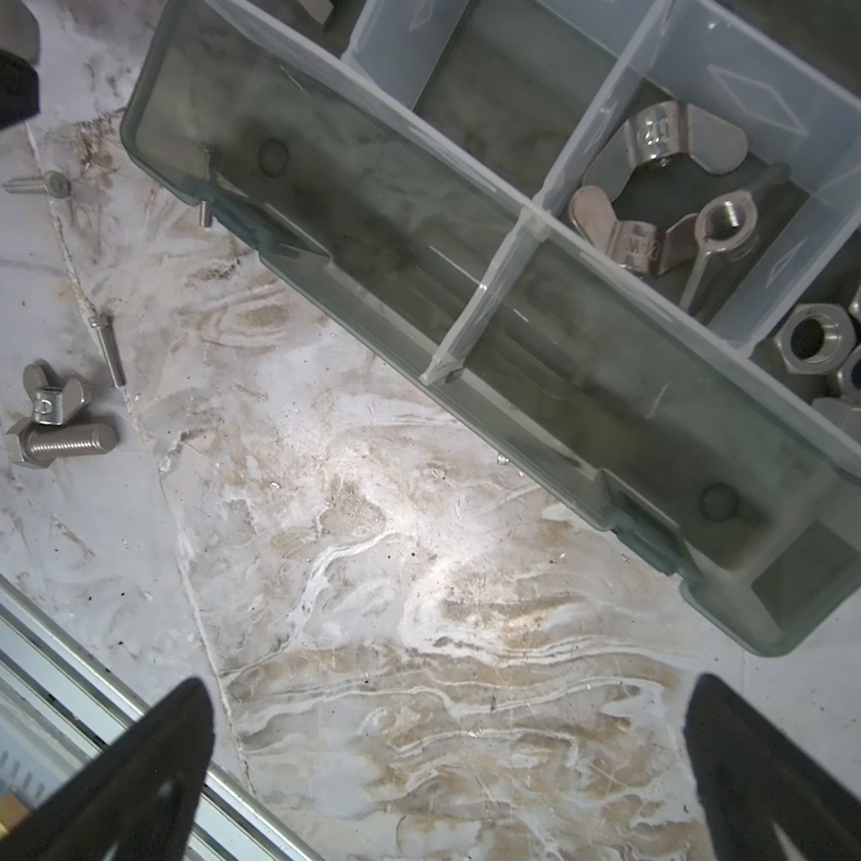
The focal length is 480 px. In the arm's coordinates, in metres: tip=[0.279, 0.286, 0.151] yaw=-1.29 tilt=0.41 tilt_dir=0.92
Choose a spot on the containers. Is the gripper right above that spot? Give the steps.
Containers: pixel (369, 247)
Where the gripper would land: (519, 502)
Gap right in the image ≈ -0.068 m
Gap up in the image ≈ 0.108 m
Image right, in the arm's axes = (cos(yaw), sin(yaw)) = (cos(-1.29), sin(-1.29)) = (0.277, -0.961)
Image up, in the arm's axes = (-sin(yaw), cos(yaw)) = (0.961, 0.277)
Move = gap right · image right + gap up · image up = -0.068 · (0.277, -0.961) + 0.108 · (0.961, 0.277) = (0.085, 0.095) m
New position = tip + move = (0.279, 0.286) + (0.085, 0.095) = (0.364, 0.381) m
Length of the move = √(0.085² + 0.095²) = 0.127 m
Lined up (within 0.02 m)? 0.127 ≥ 0.02, so no
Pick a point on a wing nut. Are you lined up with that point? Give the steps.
Wing nut: pixel (48, 388)
Where the gripper would land: (519, 502)
Gap right in the image ≈ -0.249 m
Gap up in the image ≈ 0.047 m
Image right, in the arm's axes = (cos(yaw), sin(yaw)) = (cos(-1.29), sin(-1.29)) = (0.277, -0.961)
Image up, in the arm's axes = (-sin(yaw), cos(yaw)) = (0.961, 0.277)
Move = gap right · image right + gap up · image up = -0.249 · (0.277, -0.961) + 0.047 · (0.961, 0.277) = (-0.024, 0.252) m
New position = tip + move = (0.279, 0.286) + (-0.024, 0.252) = (0.255, 0.538) m
Length of the move = √((-0.024)² + 0.252²) = 0.253 m
Lined up (within 0.02 m)? 0.253 ≥ 0.02, so no
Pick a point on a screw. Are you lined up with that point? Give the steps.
Screw: pixel (67, 444)
Where the gripper would land: (519, 502)
Gap right in the image ≈ -0.237 m
Gap up in the image ≈ 0.019 m
Image right, in the arm's axes = (cos(yaw), sin(yaw)) = (cos(-1.29), sin(-1.29)) = (0.277, -0.961)
Image up, in the arm's axes = (-sin(yaw), cos(yaw)) = (0.961, 0.277)
Move = gap right · image right + gap up · image up = -0.237 · (0.277, -0.961) + 0.019 · (0.961, 0.277) = (-0.047, 0.233) m
New position = tip + move = (0.279, 0.286) + (-0.047, 0.233) = (0.232, 0.519) m
Length of the move = √((-0.047)² + 0.233²) = 0.238 m
Lined up (within 0.02 m)? 0.238 ≥ 0.02, so no
